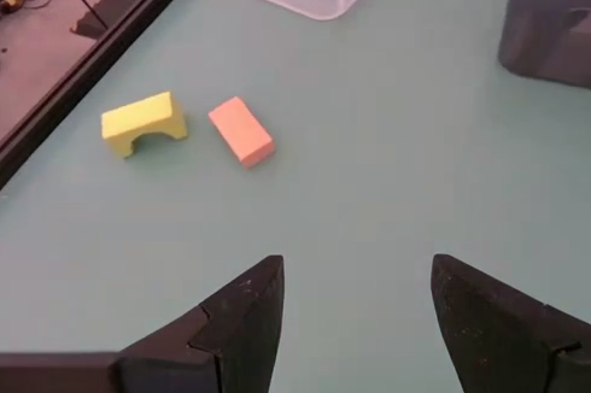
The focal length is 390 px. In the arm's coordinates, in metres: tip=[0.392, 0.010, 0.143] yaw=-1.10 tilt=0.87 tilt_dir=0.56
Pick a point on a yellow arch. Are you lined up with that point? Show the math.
Yellow arch: at (144, 121)
Where the gripper would land if lowered vertically: (366, 360)
Offset right in the picture ≈ -0.167 m
Offset up in the picture ≈ 0.179 m
Picture right, in the arm's axes = (cos(yaw), sin(yaw)) = (cos(-1.10), sin(-1.10)) = (0.454, -0.891)
Picture up, in the arm's axes = (-sin(yaw), cos(yaw)) = (0.891, 0.454)
Move = offset right × picture right + offset up × picture up = -0.167 × (0.454, -0.891) + 0.179 × (0.891, 0.454) = (0.084, 0.230) m
Goal = tip + move = (0.392, 0.010) + (0.084, 0.230) = (0.476, 0.240) m
Length of the move = √(0.084² + 0.230²) = 0.245 m
Lined up (within 0.02 m)? 0.245 ≥ 0.02, so no
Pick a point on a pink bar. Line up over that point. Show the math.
Pink bar: at (240, 130)
Where the gripper would land if lowered vertically: (366, 360)
Offset right in the picture ≈ -0.089 m
Offset up in the picture ≈ 0.171 m
Picture right, in the arm's axes = (cos(yaw), sin(yaw)) = (cos(-1.10), sin(-1.10)) = (0.454, -0.891)
Picture up, in the arm's axes = (-sin(yaw), cos(yaw)) = (0.891, 0.454)
Move = offset right × picture right + offset up × picture up = -0.089 × (0.454, -0.891) + 0.171 × (0.891, 0.454) = (0.112, 0.157) m
Goal = tip + move = (0.392, 0.010) + (0.112, 0.157) = (0.504, 0.167) m
Length of the move = √(0.112² + 0.157²) = 0.193 m
Already lined up (within 0.02 m)? 0.193 ≥ 0.02, so no
